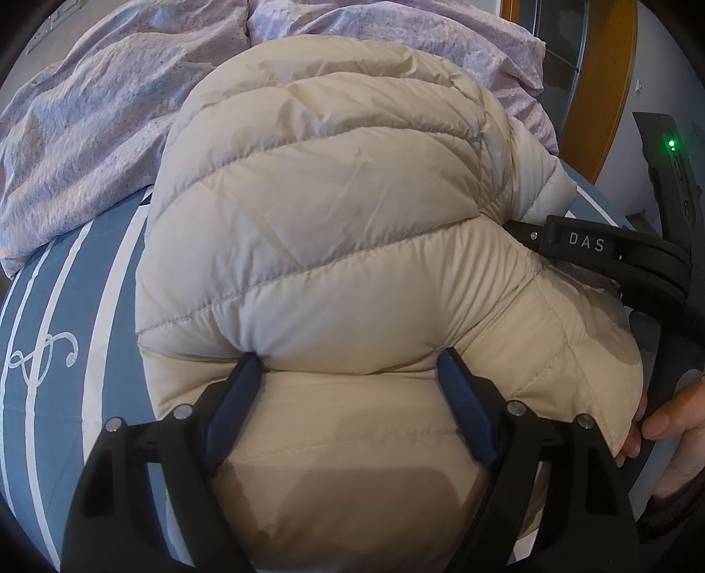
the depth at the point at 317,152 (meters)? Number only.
0.088
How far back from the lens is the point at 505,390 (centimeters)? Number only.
9.5
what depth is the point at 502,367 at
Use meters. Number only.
0.101
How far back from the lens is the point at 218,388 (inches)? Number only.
3.2
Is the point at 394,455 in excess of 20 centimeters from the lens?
No
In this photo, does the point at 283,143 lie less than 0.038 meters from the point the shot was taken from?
No
